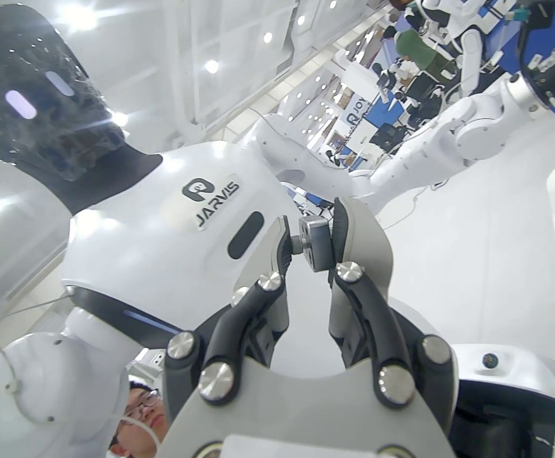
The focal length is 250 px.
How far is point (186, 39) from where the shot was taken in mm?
3163

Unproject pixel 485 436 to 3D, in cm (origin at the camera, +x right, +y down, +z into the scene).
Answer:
(56.6, 57.3, 59.2)

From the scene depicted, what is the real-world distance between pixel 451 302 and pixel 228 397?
6.002 ft

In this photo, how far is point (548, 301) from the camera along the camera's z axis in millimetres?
935

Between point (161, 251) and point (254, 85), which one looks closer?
point (161, 251)

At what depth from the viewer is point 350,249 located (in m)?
0.100

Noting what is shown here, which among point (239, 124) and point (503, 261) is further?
point (239, 124)

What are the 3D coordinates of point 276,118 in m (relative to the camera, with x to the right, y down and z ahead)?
(0.004, -0.217, 0.469)

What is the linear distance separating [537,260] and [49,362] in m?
1.755

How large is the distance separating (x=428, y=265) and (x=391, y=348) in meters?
2.149

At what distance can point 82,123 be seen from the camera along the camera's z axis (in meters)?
0.313

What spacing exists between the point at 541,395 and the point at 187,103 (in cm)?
466.1

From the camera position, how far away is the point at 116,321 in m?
0.280

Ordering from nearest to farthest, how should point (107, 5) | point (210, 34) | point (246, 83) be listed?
point (107, 5), point (210, 34), point (246, 83)

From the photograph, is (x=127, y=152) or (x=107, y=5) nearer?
(x=127, y=152)

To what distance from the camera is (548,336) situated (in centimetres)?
86.5

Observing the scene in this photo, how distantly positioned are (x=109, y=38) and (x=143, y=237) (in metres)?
3.454

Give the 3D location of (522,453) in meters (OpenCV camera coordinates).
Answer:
(0.596, 0.561, 0.502)

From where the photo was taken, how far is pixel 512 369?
62.0 cm

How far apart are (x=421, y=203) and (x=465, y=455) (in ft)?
7.647

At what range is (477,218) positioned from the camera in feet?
5.356

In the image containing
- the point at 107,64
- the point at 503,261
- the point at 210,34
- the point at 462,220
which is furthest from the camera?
the point at 210,34

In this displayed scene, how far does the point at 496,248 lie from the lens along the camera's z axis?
1.349m
